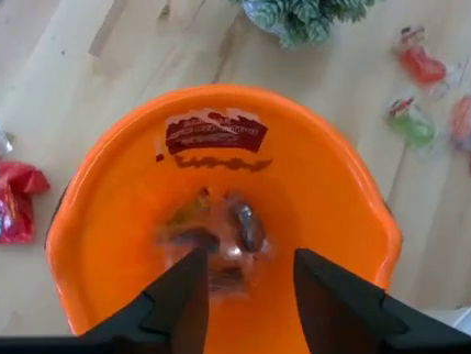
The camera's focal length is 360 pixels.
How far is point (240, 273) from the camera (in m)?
0.293
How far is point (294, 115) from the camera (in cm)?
18.9
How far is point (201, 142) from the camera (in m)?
0.227
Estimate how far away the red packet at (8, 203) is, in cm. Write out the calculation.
Actual size ≈ 6.7 cm
Edge pixels: (4, 243), (13, 160)
Apparent size = √((13 − 4)² + (243 − 160)²) = 83 px
Distance from the camera = focal length × actual size / apparent size = 360 × 6.7 / 83 = 29.1 cm
